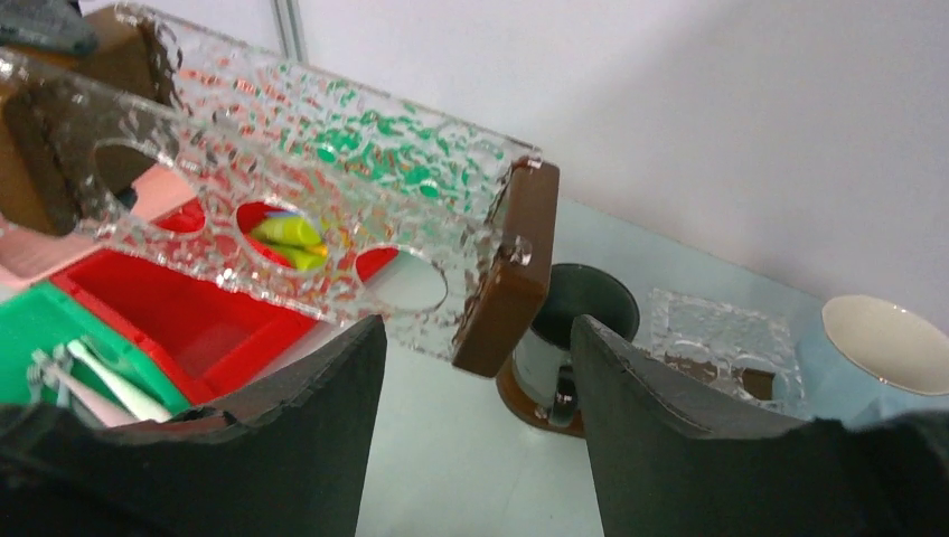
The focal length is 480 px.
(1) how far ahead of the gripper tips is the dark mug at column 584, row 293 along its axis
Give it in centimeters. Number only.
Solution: 15.3
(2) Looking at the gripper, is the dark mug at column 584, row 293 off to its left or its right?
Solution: right
